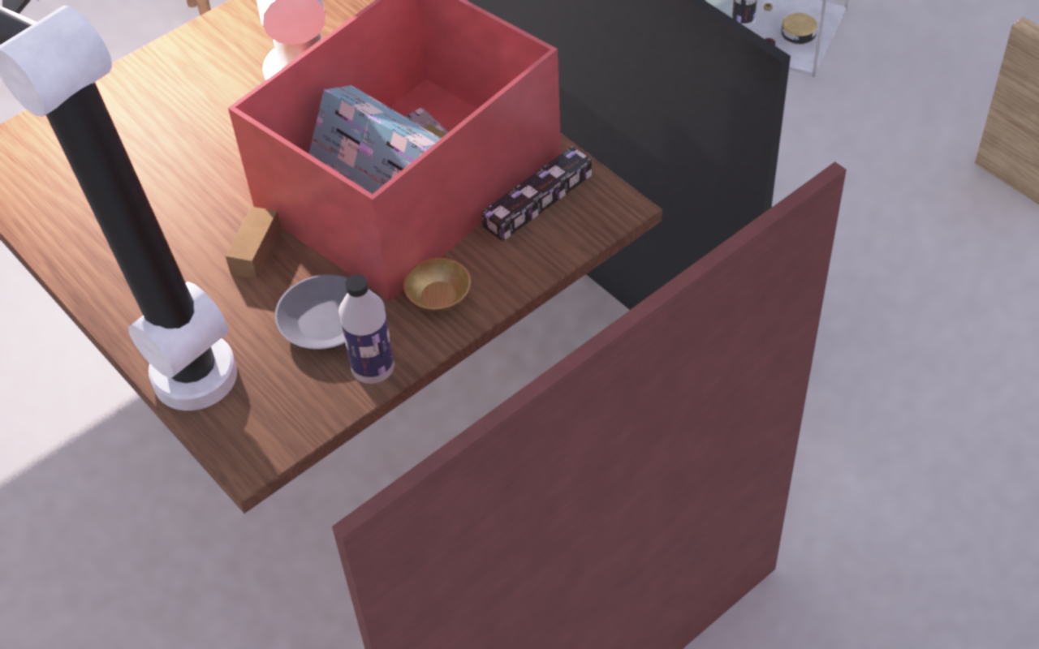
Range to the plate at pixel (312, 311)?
7.4 feet from the camera.
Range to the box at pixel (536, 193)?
7.6 feet from the camera.
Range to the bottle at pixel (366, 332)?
6.8 feet from the camera.
